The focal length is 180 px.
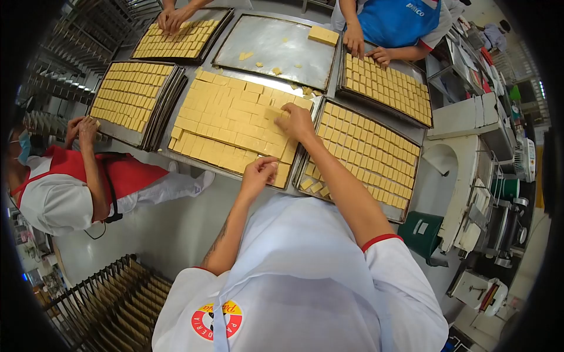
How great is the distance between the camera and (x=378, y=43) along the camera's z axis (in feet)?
1.761

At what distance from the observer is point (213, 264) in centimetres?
35.7

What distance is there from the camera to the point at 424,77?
0.547 metres

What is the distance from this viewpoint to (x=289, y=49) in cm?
57.6

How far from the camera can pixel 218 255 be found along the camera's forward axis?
1.221ft

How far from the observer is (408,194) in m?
0.552

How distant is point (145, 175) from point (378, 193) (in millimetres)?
966

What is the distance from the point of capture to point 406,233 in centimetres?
127.8

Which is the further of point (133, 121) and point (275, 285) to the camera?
point (133, 121)

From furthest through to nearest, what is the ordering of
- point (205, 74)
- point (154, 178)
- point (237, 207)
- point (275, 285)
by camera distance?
1. point (154, 178)
2. point (205, 74)
3. point (237, 207)
4. point (275, 285)

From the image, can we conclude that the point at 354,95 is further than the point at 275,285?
Yes

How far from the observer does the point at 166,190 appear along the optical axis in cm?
80.7

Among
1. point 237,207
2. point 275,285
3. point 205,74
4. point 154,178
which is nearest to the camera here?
point 275,285

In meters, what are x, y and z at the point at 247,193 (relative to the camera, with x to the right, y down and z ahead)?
(-0.081, 0.052, 0.431)

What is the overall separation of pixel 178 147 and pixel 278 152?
0.337 m

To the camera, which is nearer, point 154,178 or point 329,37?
point 329,37

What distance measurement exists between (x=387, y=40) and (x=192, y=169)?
154.8 cm

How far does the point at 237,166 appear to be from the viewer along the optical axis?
0.558 meters

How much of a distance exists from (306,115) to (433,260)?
1.403 metres

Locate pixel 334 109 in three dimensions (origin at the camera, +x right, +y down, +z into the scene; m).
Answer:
(0.175, -0.206, 0.549)

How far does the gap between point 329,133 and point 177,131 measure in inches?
19.61

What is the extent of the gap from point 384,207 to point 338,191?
12.65 inches

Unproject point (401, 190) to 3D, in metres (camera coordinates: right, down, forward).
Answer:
(0.438, 0.066, 0.550)
